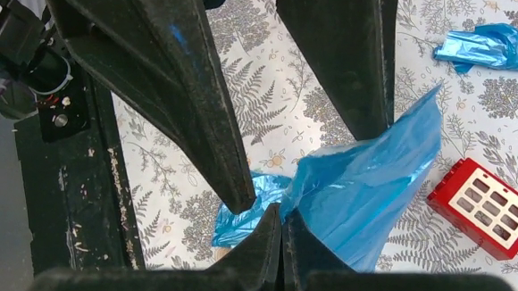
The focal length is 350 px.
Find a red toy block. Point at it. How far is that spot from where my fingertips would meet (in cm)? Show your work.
Where the fingertips would meet: pixel (282, 210), depth: about 14.9 cm
Red toy block: pixel (488, 211), depth: about 37.0 cm
Forward = object depth - fingertip depth = 37.0 - 14.9 = 22.1 cm
Right of the fingertips: about 21.7 cm
Down from the fingertips: about 2.9 cm
Distance = sqrt(forward^2 + right^2 + down^2) = sqrt(22.1^2 + 21.7^2 + 2.9^2) = 31.1 cm
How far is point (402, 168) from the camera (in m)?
0.132
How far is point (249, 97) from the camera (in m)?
0.482
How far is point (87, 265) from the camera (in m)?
0.442
